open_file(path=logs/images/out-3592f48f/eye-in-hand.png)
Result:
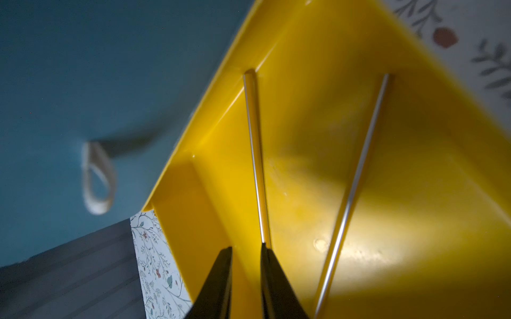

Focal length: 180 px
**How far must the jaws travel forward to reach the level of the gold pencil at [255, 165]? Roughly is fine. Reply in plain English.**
7 centimetres or so.

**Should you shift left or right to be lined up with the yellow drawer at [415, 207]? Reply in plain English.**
Right, I think.

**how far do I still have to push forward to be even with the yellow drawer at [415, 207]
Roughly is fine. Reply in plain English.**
1 centimetre in the pointing direction.

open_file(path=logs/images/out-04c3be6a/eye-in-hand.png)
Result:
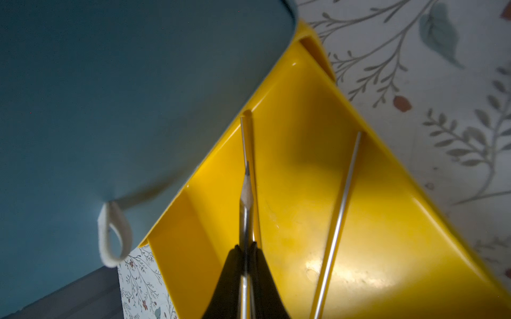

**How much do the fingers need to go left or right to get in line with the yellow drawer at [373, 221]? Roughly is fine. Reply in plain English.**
Estimate: 8 centimetres to the right.

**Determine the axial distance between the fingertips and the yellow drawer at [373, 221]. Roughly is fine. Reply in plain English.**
2 centimetres in the pointing direction.

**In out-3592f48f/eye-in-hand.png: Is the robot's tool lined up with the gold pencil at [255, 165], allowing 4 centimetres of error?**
yes

